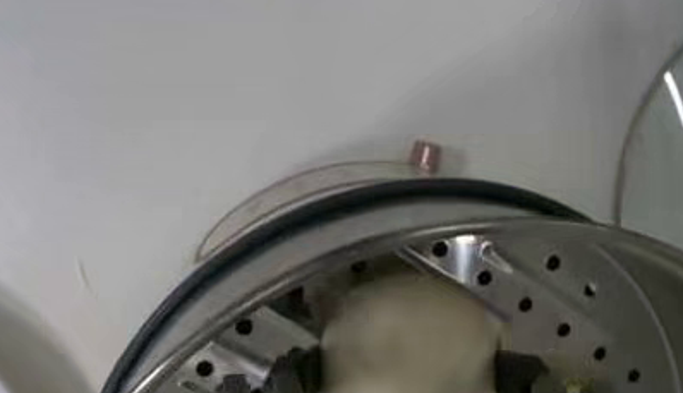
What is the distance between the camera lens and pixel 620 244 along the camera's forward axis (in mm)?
170

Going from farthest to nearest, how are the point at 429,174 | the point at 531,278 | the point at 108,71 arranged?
the point at 429,174 > the point at 108,71 > the point at 531,278

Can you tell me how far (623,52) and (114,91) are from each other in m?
0.337

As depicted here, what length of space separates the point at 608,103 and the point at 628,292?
0.626 feet

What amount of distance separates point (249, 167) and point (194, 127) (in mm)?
40

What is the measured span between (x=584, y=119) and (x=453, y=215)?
0.837ft

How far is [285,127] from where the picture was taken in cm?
36.0

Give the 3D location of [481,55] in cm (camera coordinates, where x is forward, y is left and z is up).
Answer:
(37.2, -9.3, 9.3)

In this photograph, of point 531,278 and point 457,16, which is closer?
point 531,278

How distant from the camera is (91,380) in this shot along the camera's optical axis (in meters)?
0.366

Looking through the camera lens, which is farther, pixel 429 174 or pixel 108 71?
pixel 429 174

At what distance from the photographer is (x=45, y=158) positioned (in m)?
0.341

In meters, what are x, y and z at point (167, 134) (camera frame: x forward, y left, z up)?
(0.349, 0.104, 0.037)

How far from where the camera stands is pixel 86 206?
0.349 meters

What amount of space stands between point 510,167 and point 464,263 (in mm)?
170

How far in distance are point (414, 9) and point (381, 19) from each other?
22 millimetres

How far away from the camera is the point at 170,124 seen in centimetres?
34.9

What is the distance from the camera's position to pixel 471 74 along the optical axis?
373 millimetres

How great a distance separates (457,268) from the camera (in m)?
0.233

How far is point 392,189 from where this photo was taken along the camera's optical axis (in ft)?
0.710

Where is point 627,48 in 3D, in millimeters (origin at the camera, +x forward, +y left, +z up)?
(388, -202, 104)

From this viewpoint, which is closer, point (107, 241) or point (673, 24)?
point (107, 241)

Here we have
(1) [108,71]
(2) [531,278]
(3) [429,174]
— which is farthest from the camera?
(3) [429,174]
